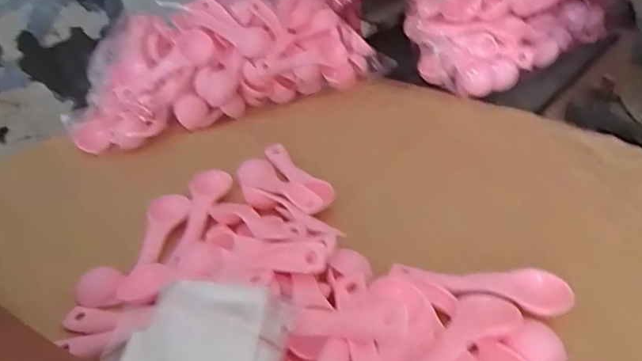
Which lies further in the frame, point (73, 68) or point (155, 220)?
point (73, 68)

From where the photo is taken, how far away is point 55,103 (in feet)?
3.407

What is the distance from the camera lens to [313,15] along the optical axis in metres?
0.581

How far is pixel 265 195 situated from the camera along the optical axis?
0.424m

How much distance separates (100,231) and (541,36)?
51.2cm

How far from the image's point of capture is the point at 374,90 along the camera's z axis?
22.77 inches

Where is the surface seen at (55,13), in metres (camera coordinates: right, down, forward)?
(-0.541, -0.338, 0.992)

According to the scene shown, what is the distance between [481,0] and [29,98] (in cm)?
90.2

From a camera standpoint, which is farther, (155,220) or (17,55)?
(17,55)

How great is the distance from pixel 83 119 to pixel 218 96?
0.502ft

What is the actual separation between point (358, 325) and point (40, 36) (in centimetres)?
99.6

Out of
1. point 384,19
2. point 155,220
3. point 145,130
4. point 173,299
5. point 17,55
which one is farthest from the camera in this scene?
point 17,55

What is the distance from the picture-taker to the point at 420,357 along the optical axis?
0.273 metres

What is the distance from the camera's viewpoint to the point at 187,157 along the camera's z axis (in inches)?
20.81

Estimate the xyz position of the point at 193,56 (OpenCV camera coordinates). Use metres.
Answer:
(-0.138, -0.134, 0.533)

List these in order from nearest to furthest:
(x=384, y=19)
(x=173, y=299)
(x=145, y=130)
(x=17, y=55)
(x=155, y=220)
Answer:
(x=173, y=299) < (x=155, y=220) < (x=145, y=130) < (x=384, y=19) < (x=17, y=55)

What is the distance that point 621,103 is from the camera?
0.491m

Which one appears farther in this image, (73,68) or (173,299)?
(73,68)

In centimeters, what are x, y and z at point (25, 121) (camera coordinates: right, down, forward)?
(-61.1, -12.2, 101.1)

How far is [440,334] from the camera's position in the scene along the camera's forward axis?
293 millimetres

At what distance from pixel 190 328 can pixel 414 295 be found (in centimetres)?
13.8

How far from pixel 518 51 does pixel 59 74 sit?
2.981 ft

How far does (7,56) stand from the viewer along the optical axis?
96.0cm
